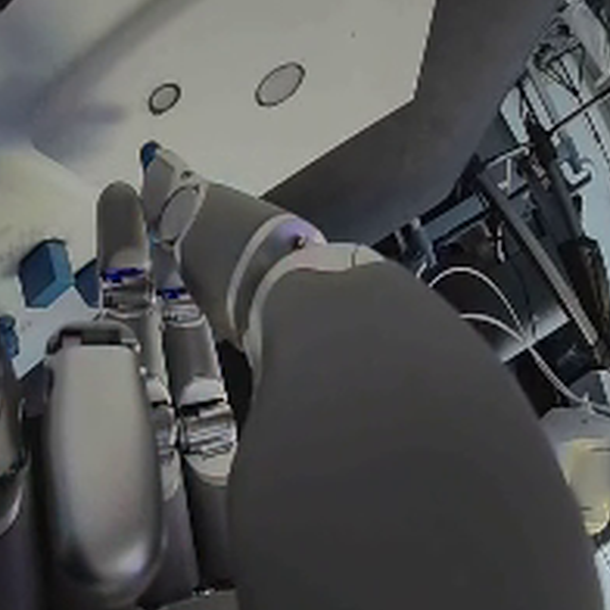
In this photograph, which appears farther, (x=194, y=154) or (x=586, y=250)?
(x=586, y=250)

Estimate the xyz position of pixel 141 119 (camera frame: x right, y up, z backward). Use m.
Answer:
(-0.058, 0.054, -0.139)

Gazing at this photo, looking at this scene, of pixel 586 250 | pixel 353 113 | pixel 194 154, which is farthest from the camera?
pixel 586 250

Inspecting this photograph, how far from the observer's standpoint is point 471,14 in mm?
206

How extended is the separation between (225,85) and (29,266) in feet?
0.347

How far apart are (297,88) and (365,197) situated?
0.810 feet

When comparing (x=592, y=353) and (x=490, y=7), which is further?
(x=592, y=353)

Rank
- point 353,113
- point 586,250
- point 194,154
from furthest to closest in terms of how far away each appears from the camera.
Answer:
1. point 586,250
2. point 353,113
3. point 194,154

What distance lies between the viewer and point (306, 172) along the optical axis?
11.24 inches

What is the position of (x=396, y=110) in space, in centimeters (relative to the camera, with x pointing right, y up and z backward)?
(6.3, 10.6, -27.3)

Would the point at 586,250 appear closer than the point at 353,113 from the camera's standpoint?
No

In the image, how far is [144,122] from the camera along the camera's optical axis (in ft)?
0.463

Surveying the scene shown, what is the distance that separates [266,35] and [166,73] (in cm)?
3.8

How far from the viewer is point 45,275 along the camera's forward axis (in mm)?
159

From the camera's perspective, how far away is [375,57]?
7.74 inches

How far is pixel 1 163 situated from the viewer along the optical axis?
0.383 feet

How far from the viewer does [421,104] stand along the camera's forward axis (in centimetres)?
28.5

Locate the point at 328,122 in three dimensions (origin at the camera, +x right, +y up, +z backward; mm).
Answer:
(14, 83, -232)

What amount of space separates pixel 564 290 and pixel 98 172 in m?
0.669

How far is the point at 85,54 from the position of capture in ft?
0.348

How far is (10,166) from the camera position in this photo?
0.396 feet

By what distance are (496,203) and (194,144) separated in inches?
21.66

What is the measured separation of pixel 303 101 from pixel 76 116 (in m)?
0.109
